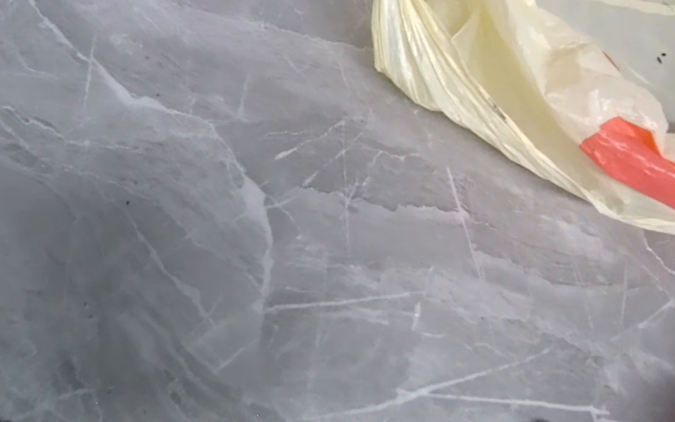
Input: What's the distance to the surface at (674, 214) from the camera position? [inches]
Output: 9.4 inches
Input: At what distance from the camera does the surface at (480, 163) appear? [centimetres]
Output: 26.8 centimetres
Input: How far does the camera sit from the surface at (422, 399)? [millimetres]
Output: 219 millimetres
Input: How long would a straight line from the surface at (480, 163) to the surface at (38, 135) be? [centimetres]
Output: 20.4 centimetres
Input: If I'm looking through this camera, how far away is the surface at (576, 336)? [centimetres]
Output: 25.6 centimetres
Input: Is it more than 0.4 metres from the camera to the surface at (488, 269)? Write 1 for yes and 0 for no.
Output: 0
